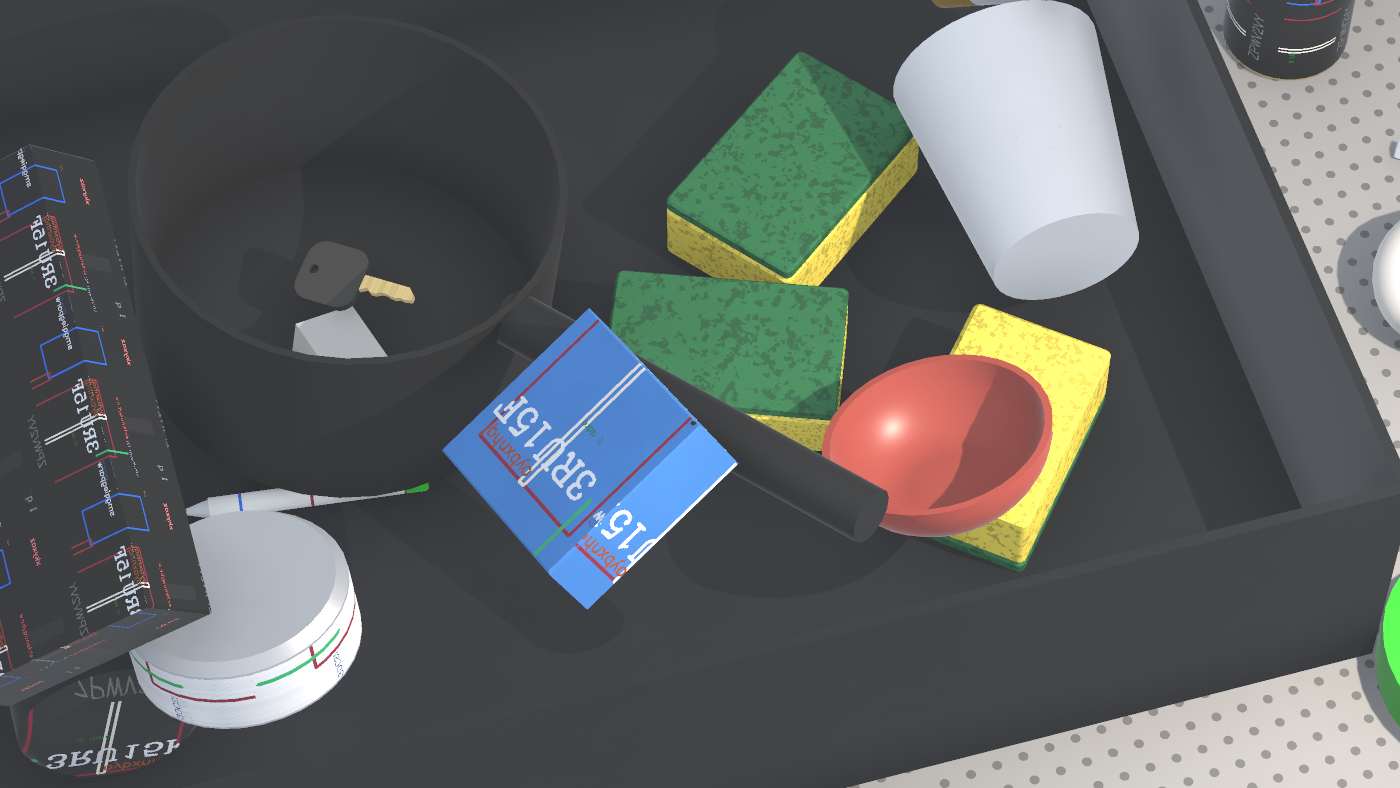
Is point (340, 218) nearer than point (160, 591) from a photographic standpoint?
No

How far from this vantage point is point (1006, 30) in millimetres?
1709

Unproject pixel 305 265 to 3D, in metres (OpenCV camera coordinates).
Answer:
(-0.158, -0.052, 1.732)

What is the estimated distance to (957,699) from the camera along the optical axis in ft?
5.30

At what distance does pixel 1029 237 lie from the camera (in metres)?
1.68

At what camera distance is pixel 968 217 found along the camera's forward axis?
170.8 cm

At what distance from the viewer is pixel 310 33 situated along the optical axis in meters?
1.72

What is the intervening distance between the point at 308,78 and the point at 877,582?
307mm

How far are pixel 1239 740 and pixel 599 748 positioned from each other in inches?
10.25

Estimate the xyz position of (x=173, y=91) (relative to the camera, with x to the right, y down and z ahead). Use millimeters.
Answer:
(-206, -118, 1690)

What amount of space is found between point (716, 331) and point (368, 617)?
0.591ft

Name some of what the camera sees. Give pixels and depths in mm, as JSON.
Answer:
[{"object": "bowl", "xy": [945, 441], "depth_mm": 1682}, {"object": "pot", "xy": [425, 220], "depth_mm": 1778}]

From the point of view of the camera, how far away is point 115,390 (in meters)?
1.55

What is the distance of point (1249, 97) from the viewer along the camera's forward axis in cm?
182.7

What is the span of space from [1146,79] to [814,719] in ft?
1.14

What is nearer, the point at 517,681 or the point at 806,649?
the point at 806,649

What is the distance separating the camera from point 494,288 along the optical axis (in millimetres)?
1762
